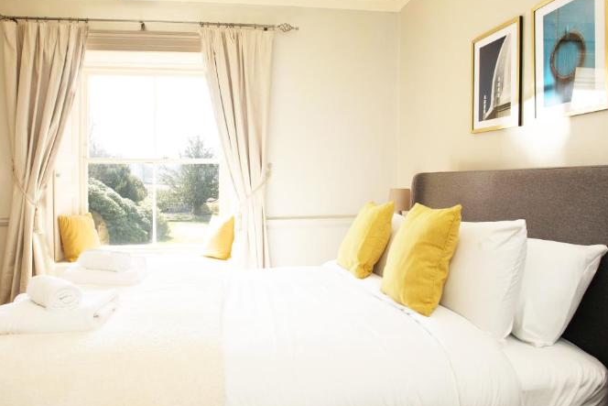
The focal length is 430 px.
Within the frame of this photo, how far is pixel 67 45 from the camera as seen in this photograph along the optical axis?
3309mm

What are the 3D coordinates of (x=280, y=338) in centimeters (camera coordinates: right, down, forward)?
(-9, 48, 154)

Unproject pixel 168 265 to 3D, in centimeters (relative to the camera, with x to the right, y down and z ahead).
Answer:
(-88, 40, 273)

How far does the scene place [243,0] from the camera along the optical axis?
3.53 metres

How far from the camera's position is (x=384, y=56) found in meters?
3.78

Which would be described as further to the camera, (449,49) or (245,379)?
(449,49)

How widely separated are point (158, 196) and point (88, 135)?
33.0 inches

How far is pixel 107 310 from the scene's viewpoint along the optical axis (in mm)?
1713

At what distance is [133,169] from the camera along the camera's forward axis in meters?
3.80

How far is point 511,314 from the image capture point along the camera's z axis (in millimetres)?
1649

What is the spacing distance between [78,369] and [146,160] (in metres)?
2.78

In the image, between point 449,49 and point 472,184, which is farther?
point 449,49

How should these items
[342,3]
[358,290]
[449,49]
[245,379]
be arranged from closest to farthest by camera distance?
[245,379], [358,290], [449,49], [342,3]

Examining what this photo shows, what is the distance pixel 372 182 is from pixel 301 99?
96 centimetres

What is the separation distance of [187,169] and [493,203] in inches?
103

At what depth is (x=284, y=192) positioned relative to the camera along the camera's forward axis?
3708 millimetres

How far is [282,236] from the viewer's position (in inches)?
147

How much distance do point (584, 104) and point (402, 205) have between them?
4.67 ft

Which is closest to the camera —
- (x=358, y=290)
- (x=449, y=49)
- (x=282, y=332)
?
(x=282, y=332)

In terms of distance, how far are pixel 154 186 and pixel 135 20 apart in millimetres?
1425

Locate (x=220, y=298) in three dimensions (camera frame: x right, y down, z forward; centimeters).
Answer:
(-40, 44, 200)

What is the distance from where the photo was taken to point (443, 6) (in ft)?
10.1

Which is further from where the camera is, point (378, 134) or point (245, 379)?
point (378, 134)
